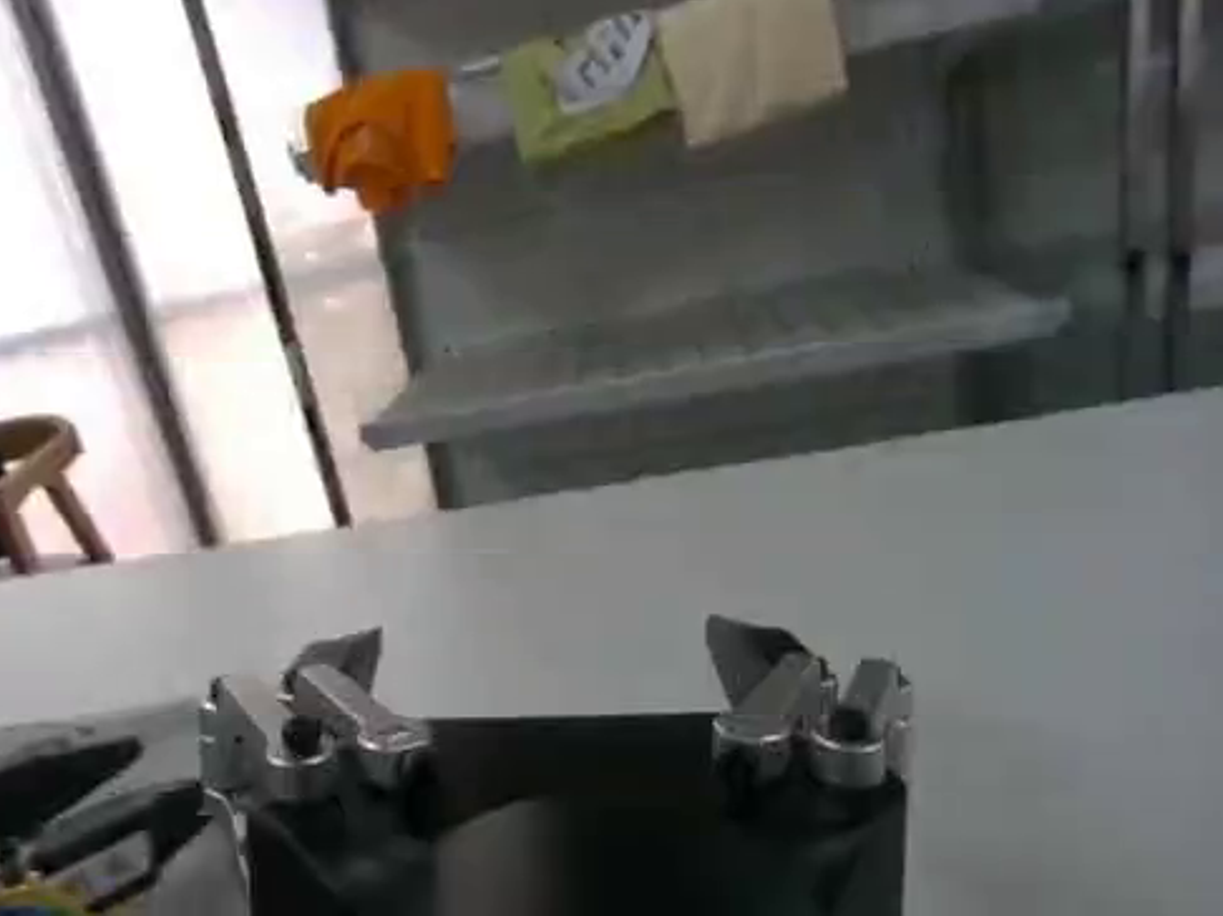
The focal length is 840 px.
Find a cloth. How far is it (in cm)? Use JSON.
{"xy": [751, 44], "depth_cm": 93.2}
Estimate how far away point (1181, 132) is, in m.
0.800
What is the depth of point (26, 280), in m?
1.855
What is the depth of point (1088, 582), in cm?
34.2
